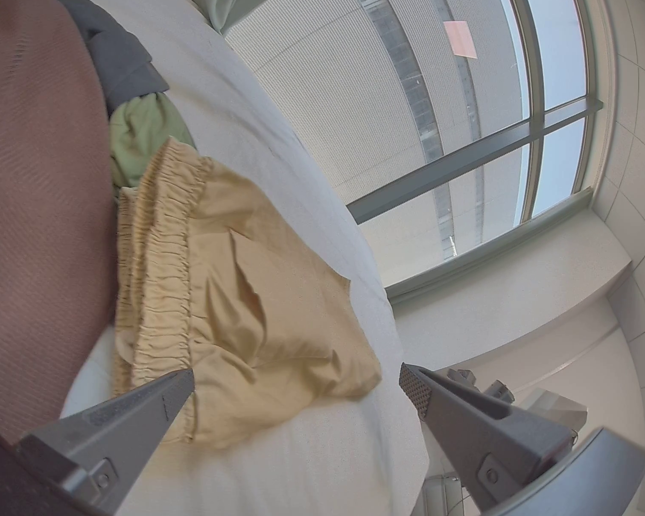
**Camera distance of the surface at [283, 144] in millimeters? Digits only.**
623

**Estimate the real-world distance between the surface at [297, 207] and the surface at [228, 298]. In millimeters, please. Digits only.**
367

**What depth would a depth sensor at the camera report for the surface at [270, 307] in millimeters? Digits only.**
151

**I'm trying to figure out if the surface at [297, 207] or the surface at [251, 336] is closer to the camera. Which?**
surface at [251, 336]

